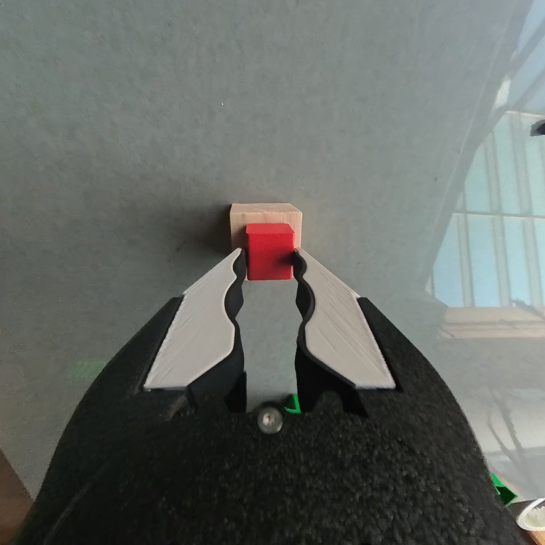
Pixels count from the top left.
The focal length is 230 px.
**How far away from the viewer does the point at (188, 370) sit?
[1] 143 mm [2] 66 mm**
[2]

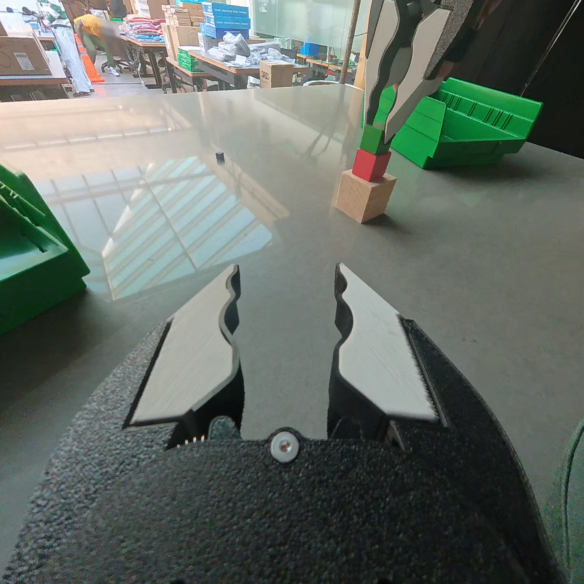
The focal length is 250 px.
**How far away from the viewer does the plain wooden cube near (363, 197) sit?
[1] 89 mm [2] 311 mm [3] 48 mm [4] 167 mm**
[2]

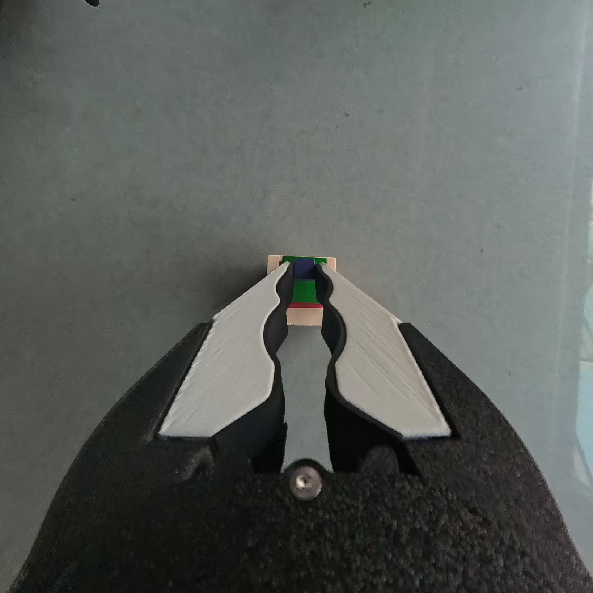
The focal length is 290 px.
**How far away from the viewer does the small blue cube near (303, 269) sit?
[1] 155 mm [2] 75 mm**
[1]

